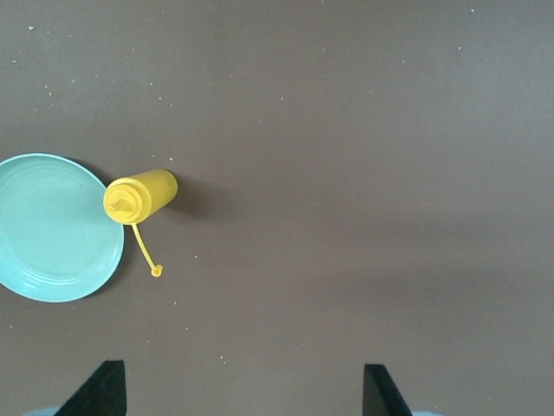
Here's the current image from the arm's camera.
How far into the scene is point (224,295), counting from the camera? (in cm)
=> 57.0 cm
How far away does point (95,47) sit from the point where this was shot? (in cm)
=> 50.6 cm
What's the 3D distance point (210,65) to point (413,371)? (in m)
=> 0.521 m
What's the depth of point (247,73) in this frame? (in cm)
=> 51.7 cm
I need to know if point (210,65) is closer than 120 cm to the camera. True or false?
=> true
